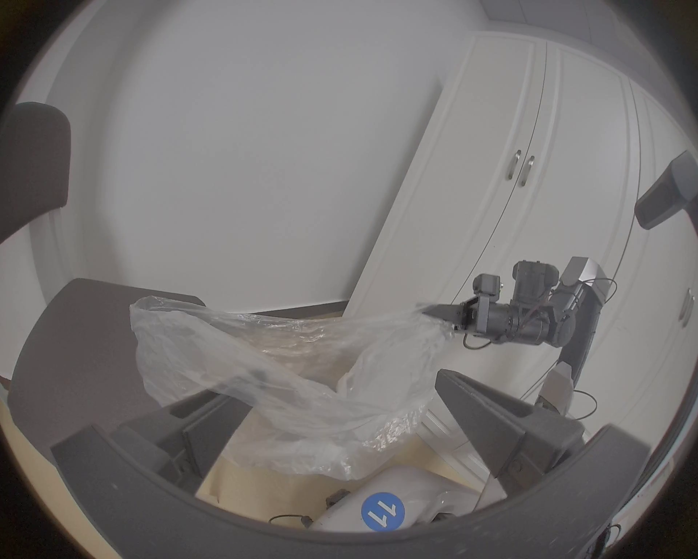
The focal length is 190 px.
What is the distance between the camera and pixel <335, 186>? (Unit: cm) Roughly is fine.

~76 centimeters

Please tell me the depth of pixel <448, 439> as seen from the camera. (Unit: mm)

~566 millimeters

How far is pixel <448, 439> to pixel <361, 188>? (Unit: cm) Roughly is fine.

~117 centimeters

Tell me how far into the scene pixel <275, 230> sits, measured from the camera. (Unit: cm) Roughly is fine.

~71 centimeters

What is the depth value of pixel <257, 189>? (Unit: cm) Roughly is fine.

~58 centimeters

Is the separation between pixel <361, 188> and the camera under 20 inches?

no

